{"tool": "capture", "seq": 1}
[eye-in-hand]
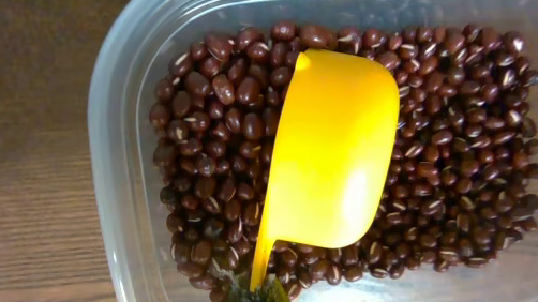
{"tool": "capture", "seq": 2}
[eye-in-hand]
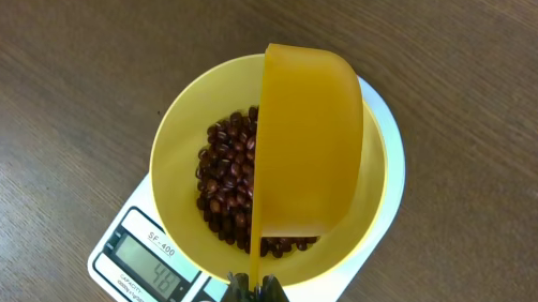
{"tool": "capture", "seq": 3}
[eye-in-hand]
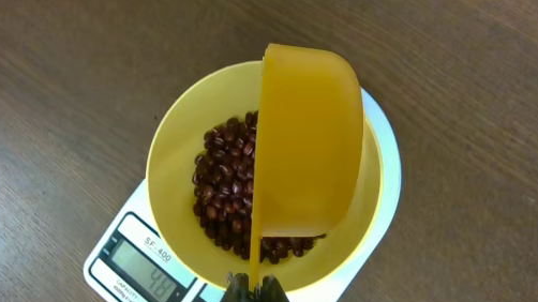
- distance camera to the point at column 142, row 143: 0.274 m
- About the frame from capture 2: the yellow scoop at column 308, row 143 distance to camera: 0.102 m
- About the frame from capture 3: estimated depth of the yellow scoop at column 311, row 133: 0.101 m
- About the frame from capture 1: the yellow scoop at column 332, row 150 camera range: 0.100 m
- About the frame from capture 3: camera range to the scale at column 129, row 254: 0.236 m
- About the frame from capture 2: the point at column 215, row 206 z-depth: 0.206 m
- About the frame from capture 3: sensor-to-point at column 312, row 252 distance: 0.197 m
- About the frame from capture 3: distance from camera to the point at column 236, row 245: 0.203 m
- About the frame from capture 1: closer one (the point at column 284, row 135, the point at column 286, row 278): the point at column 284, row 135
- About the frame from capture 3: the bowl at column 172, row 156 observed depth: 0.195 m
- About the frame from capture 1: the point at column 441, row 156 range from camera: 0.140 m
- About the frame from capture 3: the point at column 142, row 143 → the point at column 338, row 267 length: 0.185 m
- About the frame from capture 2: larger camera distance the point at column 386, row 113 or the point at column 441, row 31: the point at column 441, row 31
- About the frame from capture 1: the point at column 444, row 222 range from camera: 0.139 m
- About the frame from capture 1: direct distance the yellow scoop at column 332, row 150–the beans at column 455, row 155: 0.069 m
